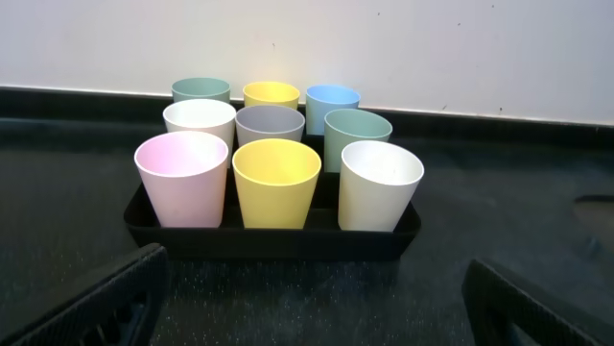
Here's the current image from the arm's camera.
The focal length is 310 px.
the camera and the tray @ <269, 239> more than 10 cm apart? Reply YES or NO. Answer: YES
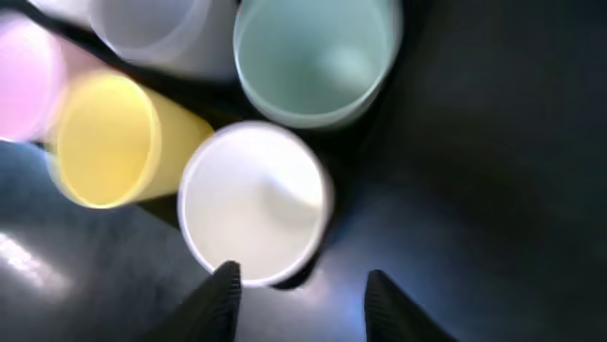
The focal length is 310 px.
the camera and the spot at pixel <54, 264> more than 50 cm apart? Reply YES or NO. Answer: NO
